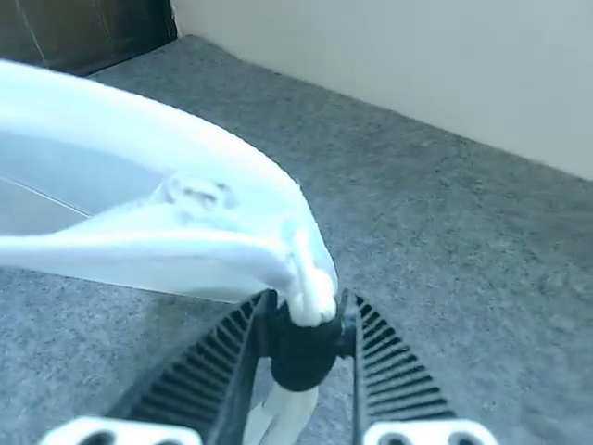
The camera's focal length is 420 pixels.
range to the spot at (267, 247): 0.119 meters.
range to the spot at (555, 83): 0.339 meters.
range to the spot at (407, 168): 0.385 meters.
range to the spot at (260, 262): 0.120 meters.
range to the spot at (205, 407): 0.083 meters.
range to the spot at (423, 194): 0.359 meters.
